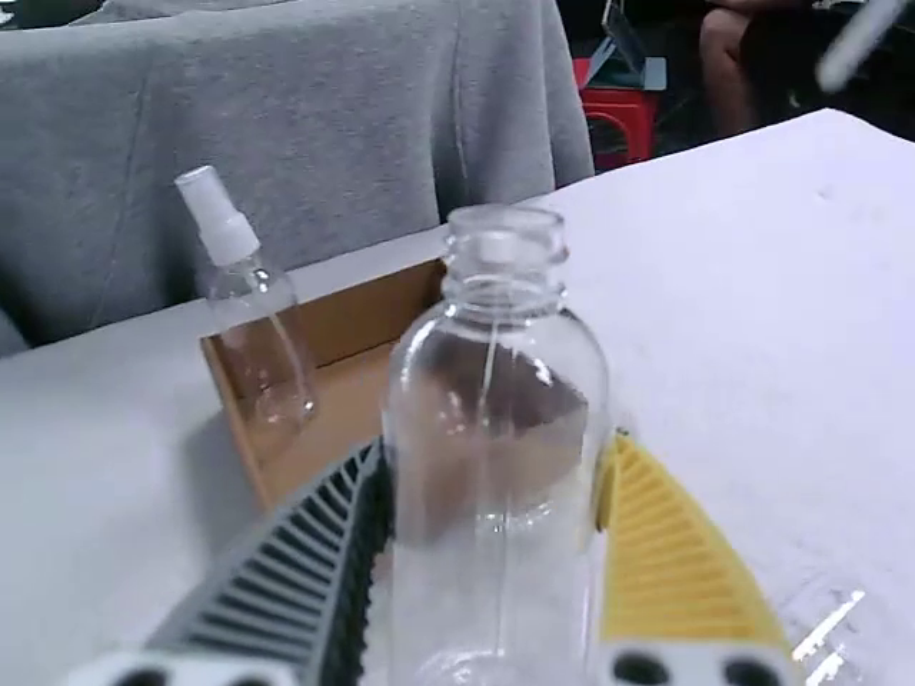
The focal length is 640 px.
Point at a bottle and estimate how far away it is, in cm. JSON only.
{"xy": [496, 420], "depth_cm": 11.2}
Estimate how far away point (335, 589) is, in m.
0.089
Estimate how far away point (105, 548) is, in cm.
35.4
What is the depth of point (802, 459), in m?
0.366
